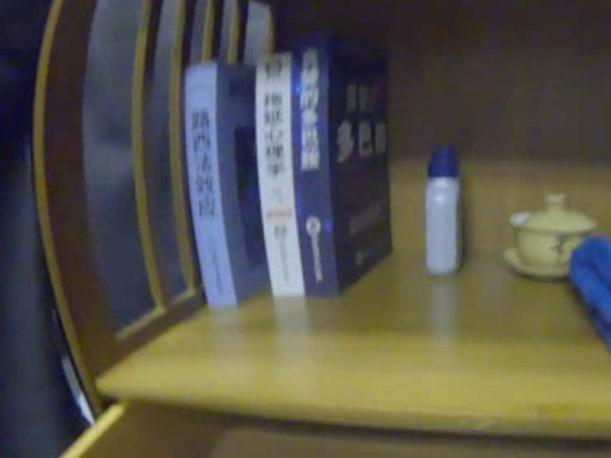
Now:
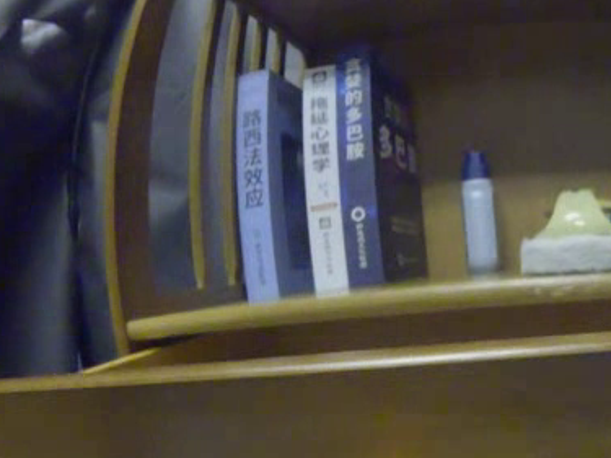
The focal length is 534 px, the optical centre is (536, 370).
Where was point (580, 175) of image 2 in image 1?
[558, 167]
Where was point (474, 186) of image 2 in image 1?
[439, 188]
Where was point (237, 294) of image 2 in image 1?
[195, 303]
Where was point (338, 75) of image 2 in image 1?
[294, 68]
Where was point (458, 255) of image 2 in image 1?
[418, 254]
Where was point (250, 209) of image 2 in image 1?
[203, 217]
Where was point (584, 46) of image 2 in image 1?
[589, 19]
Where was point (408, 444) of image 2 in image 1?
out of view
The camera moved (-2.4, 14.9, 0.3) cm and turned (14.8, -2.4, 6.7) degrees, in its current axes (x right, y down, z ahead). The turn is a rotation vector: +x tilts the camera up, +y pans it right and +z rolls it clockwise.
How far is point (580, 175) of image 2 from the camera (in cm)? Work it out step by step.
Match in image 1: (558, 167)
Lens distortion: too large to triangulate
Estimated depth ≈ 56.8 cm
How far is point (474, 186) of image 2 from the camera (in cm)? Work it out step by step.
Match in image 1: (439, 188)
Lens distortion: too large to triangulate
Estimated depth ≈ 48.3 cm
